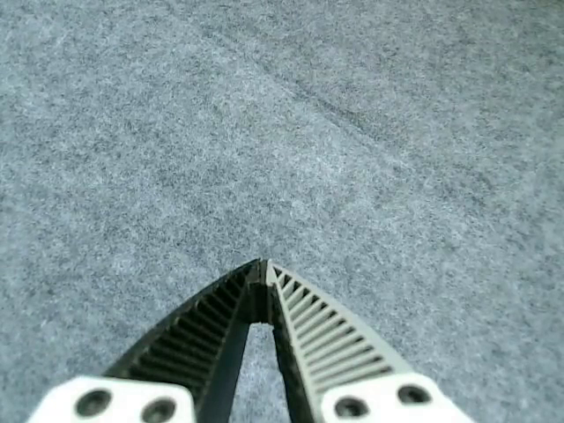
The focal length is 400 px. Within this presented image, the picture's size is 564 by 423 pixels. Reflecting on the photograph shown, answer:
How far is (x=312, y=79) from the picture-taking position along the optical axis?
0.200 m

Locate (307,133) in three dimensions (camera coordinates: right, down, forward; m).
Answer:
(0.015, -0.035, 0.193)

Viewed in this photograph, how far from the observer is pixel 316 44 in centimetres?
20.7

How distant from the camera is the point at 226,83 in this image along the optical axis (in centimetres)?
19.7

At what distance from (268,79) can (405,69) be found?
0.072 metres

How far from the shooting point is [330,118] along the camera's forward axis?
19.4cm

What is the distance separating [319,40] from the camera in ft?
0.682

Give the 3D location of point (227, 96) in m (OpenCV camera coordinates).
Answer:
(-0.024, -0.053, 0.195)

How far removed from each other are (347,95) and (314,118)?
0.073 ft

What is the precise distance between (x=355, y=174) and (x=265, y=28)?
0.292ft

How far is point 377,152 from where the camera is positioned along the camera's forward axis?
194 mm

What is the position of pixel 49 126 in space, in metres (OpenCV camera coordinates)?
(-0.104, -0.036, 0.184)

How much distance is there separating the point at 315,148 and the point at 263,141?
25 millimetres

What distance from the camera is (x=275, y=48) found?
0.669ft

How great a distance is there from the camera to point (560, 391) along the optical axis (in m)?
0.169

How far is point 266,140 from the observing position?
0.191 m

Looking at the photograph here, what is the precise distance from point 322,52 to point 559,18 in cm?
14.3
